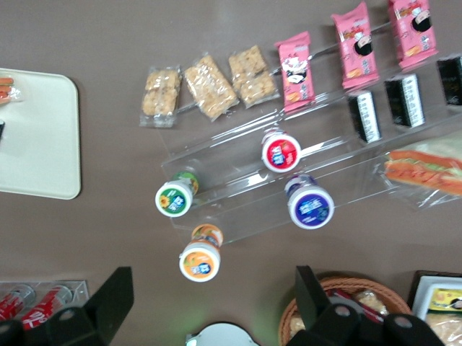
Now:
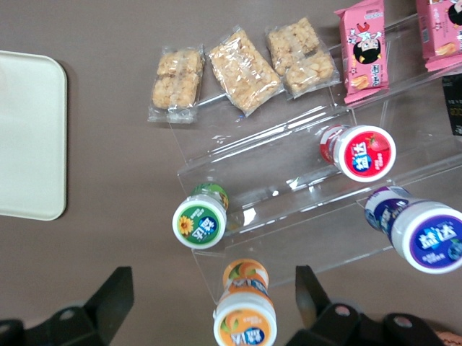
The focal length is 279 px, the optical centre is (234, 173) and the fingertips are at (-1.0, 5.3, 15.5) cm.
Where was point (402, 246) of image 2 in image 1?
[290, 212]
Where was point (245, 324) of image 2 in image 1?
[198, 261]
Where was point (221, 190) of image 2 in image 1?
[192, 177]
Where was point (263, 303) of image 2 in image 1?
[210, 248]
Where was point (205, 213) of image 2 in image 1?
[177, 193]
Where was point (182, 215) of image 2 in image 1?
[161, 195]
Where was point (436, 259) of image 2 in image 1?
[310, 220]
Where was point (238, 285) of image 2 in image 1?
[197, 239]
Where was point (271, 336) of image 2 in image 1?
[214, 268]
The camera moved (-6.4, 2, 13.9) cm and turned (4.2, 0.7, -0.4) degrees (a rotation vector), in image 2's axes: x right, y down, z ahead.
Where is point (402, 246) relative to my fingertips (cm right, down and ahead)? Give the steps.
Match in image 1: (290, 212)
Lens distortion: small
Without the rotation = (290, 212) rotated by (-4.2, -0.7, 0.4) degrees = (287, 233)
Shift in x = 287 − 402 = -115 px
Pixels from centre = 287 − 234 = 53 px
Depth = (focal length × move right − pixels from centre × move ahead) ÷ shift = (279 × (-6.4) − 53 × 13.9) ÷ (-115) = (-1785.6 − 736.7) ÷ (-115) = -2522.3 ÷ (-115) = 21.9 cm
Right of the camera ≈ 13.3 cm
Down from the camera ≈ 5.8 cm
Offset = (right, down, depth) − fingertips = (13.3, 5.8, 21.9) − (-1.0, 5.3, 15.5) = (14.3, 0.5, 6.4) cm
Between the fingers? no
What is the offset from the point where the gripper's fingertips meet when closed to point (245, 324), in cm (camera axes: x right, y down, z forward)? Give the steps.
Match in image 1: (198, 261)
Lens distortion: small
Without the rotation = (198, 261) rotated by (-4.2, -0.7, 0.4) degrees = (193, 284)
Shift in x = 193 − 245 = -52 px
Pixels from centre = 193 − 234 = -41 px
Depth = (focal length × move right − pixels from centre × move ahead) ÷ shift = (279 × (-6.4) − (-41) × 13.9) ÷ (-52) = (-1785.6 − (-569.9)) ÷ (-52) = -1215.7 ÷ (-52) = 23.4 cm
Right of the camera ≈ 1.0 cm
Down from the camera ≈ 12.8 cm
Offset = (right, down, depth) − fingertips = (1.0, 12.8, 23.4) − (-1.0, 5.3, 15.5) = (2.0, 7.5, 7.9) cm
Between the fingers? no
